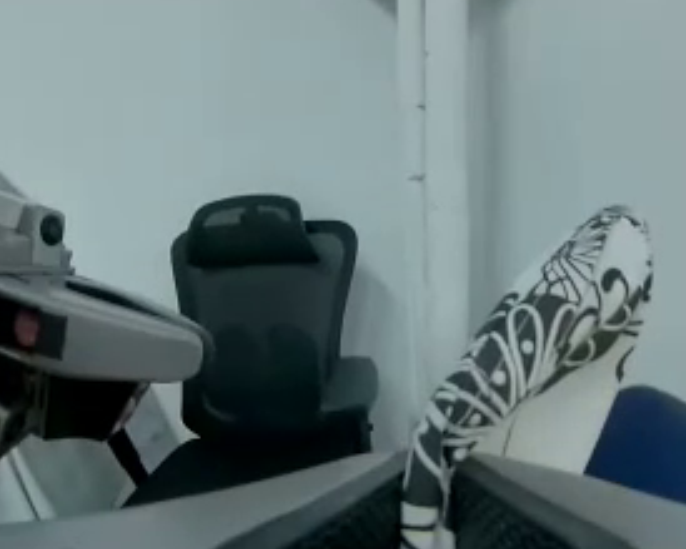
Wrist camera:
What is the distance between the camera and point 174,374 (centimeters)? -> Estimated at 18.2 centimeters.
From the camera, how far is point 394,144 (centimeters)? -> The depth is 120.5 centimeters.
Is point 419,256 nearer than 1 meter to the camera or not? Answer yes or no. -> Yes.
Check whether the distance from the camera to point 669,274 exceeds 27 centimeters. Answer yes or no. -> Yes.
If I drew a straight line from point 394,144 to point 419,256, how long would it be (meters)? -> Best guess: 0.531 meters.
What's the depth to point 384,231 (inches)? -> Point 384,231 sits about 49.1 inches away.
